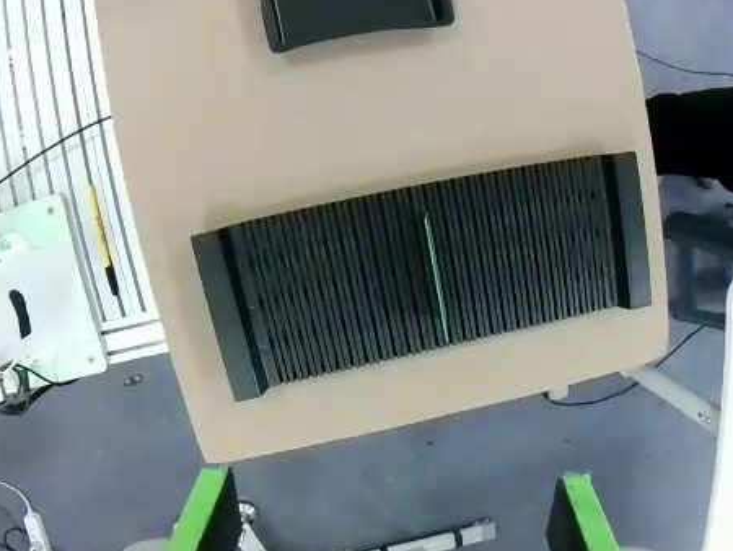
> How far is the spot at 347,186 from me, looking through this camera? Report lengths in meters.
about 0.613 meters
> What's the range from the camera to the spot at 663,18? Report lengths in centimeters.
about 146.0 centimeters
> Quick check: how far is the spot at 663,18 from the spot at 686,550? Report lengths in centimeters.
about 190.3 centimeters
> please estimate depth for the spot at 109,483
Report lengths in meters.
about 1.577 meters
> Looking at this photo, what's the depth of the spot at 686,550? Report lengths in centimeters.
about 183.6 centimeters
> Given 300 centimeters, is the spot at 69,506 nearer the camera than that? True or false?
true
